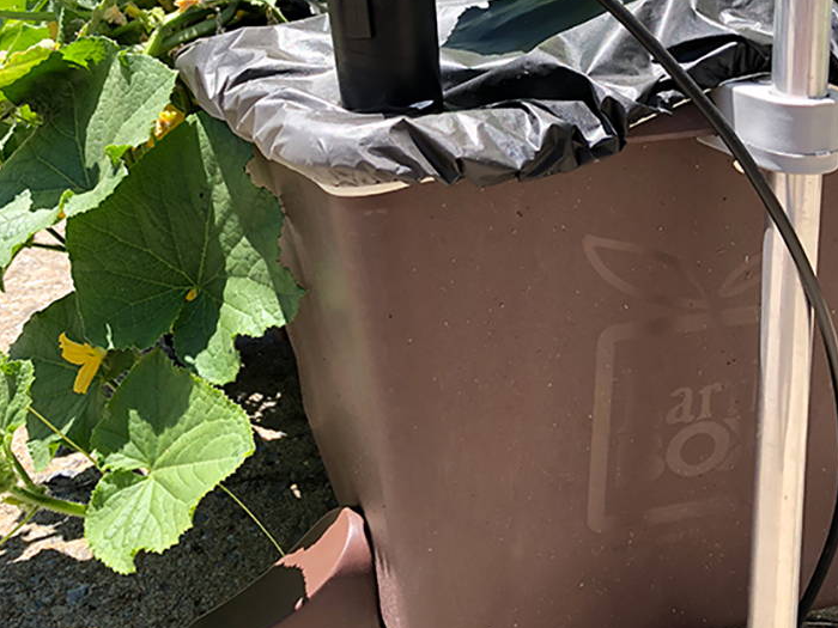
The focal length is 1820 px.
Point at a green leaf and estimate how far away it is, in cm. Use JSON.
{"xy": [183, 252], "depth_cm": 114.1}
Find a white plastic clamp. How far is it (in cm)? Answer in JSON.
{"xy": [783, 126], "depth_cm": 84.7}
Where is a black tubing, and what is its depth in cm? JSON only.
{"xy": [755, 184], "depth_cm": 85.2}
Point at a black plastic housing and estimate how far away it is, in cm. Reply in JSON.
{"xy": [389, 48], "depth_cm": 90.7}
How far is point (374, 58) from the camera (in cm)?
90.8
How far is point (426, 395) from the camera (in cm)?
95.5
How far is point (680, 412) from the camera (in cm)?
101.0
